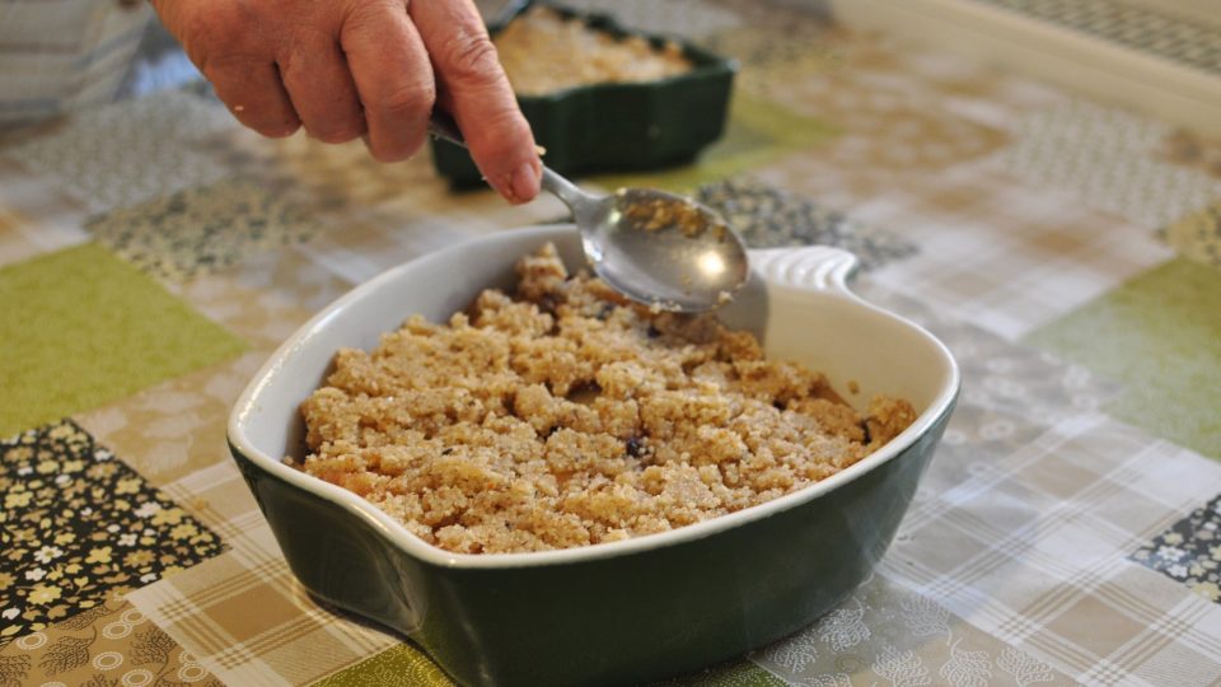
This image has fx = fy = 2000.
> So how long's the baked dessert located at (x=575, y=417)?
A. 8 cm B. 18 cm
B.
> how wide the metal spoon is?
A. 2 cm B. 4 cm
B.
